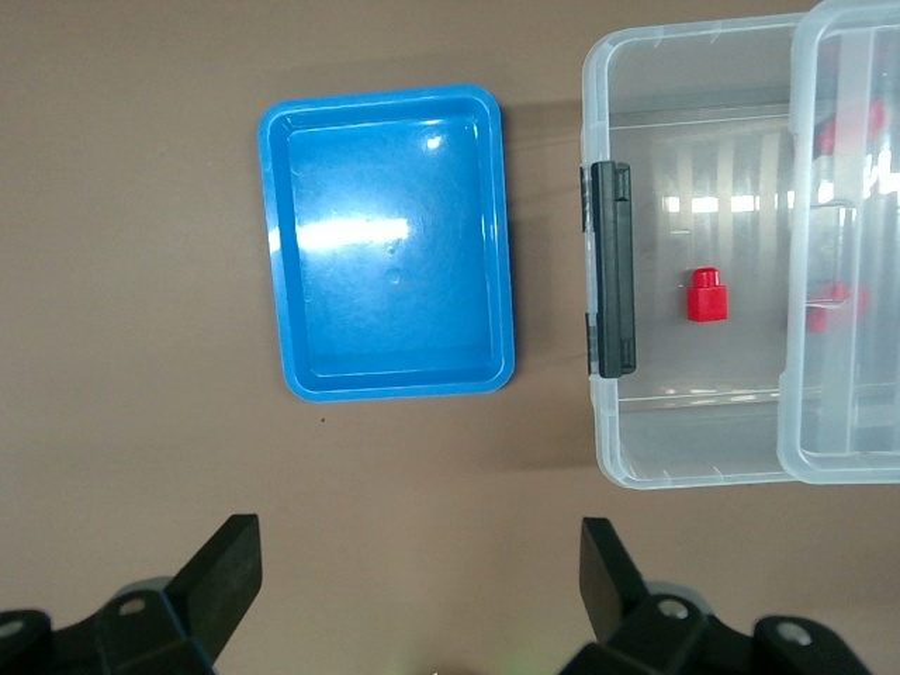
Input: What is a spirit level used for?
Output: It is used to check whether a surface is perfectly horizontal or vertical.
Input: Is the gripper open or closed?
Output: The gripper is open, with its two fingers well apart.
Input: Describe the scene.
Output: An empty blue tray sits on a brown surface beside a clear plastic container with a dark latch. A red block is visible inside the container, and more red shapes show through the clear lid that partly covers it. Two black gripper fingers reach in from the bottom of the view.
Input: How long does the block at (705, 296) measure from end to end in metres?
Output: 0.060
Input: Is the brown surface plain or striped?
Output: Plain
